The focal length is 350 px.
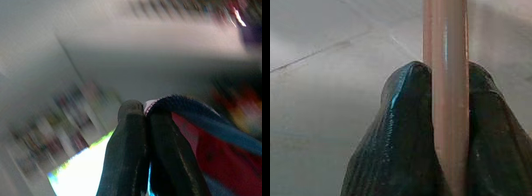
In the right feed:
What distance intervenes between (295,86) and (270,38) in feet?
0.125

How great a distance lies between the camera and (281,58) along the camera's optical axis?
6.51 inches

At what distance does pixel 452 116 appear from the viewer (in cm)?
6.7

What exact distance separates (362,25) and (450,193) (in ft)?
0.527

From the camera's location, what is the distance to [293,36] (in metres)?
0.181

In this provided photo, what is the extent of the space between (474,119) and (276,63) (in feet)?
0.388

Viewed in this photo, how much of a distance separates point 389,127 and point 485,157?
0.059 feet

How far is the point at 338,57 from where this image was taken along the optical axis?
0.585 ft

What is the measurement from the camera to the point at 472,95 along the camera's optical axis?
75mm

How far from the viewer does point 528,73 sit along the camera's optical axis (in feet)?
0.732

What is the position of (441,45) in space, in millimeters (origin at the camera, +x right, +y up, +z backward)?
(8, 11, -72)

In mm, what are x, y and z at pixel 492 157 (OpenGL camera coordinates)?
(16, -10, -62)

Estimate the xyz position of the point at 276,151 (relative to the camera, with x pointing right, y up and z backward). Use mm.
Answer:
(-44, -19, -130)

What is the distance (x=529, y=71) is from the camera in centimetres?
22.5

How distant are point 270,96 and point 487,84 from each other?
99mm

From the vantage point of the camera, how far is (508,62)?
0.745 feet

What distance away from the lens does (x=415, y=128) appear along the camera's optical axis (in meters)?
0.066

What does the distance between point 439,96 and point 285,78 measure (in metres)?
0.105
